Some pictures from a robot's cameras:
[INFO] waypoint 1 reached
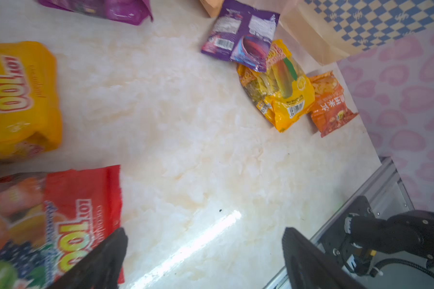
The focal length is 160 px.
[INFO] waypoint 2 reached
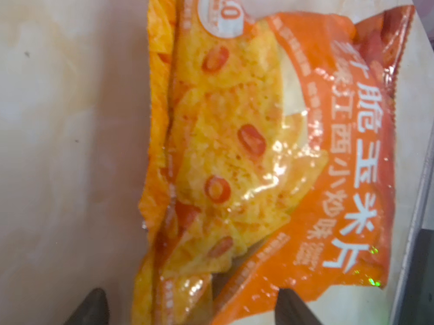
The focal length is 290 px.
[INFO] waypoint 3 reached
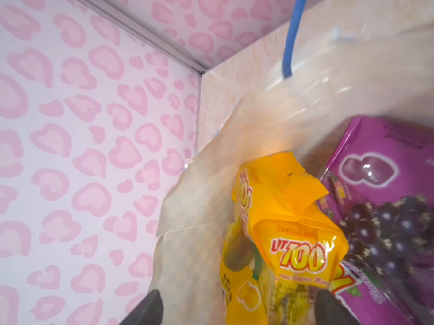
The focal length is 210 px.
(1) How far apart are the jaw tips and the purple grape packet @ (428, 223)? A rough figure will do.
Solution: 12 cm.
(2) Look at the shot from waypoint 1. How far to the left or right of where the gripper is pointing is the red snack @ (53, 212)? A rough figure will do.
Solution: Left: 15 cm.
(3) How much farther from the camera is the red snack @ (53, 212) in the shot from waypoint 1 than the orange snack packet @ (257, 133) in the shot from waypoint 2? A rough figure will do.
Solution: 9 cm.
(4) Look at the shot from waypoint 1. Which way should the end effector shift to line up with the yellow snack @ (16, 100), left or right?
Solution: Left.
